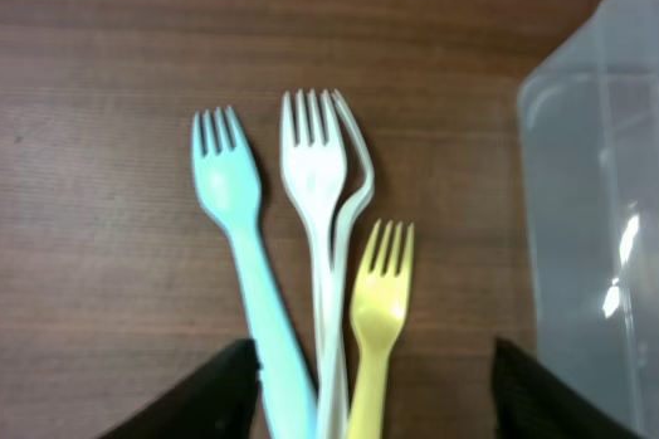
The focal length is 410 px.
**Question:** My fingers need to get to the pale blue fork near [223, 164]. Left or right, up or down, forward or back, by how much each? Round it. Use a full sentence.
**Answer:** Relative to the gripper's fingertips, the pale blue fork near [223, 164] is positioned 3 inches to the left, 1 inch up and 4 inches forward.

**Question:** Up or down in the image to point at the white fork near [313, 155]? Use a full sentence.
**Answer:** For the fingers to point right at the white fork near [313, 155], the wrist-cam view says move up.

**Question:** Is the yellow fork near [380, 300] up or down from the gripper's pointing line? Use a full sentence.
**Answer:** In gripper coordinates, the vertical direction toward the yellow fork near [380, 300] is down.

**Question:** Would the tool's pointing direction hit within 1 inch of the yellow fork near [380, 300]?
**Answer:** no

